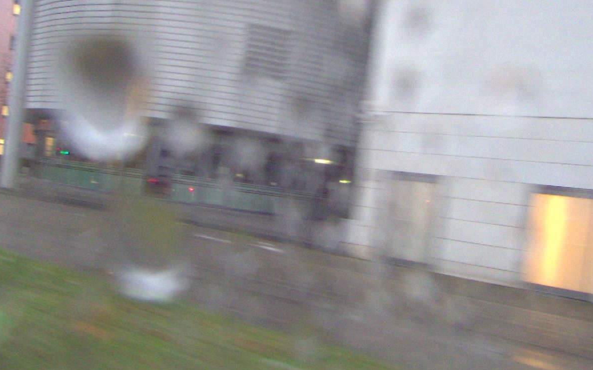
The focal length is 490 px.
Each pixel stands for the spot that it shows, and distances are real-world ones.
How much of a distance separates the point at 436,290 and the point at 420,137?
13.2ft

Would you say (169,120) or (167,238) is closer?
(167,238)

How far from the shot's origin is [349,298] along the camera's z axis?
287 inches

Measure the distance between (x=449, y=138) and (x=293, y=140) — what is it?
10667 mm

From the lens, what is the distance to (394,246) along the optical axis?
1180 cm

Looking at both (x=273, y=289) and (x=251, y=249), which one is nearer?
(x=273, y=289)

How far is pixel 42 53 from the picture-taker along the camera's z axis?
22923mm

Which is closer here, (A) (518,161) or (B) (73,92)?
(A) (518,161)

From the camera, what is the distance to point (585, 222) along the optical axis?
9804mm

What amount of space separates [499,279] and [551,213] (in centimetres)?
172

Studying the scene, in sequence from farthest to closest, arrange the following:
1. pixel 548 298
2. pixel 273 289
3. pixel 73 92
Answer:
pixel 73 92, pixel 548 298, pixel 273 289

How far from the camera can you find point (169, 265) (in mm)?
8317

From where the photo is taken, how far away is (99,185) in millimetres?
22719

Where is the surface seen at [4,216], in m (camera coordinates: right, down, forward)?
(-7.06, 0.75, 12.13)

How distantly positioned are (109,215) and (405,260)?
9.00 meters

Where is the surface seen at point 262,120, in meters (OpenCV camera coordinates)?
(-1.37, -2.49, 20.16)

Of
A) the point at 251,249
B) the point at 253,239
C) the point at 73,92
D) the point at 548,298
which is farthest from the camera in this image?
the point at 73,92

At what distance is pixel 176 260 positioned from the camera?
29.4 feet

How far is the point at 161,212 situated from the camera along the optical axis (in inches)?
677

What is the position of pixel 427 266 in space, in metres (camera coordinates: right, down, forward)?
(3.04, 1.83, 11.32)

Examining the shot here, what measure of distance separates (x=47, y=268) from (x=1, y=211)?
812 cm

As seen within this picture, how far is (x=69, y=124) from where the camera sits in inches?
950

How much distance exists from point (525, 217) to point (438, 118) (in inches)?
114
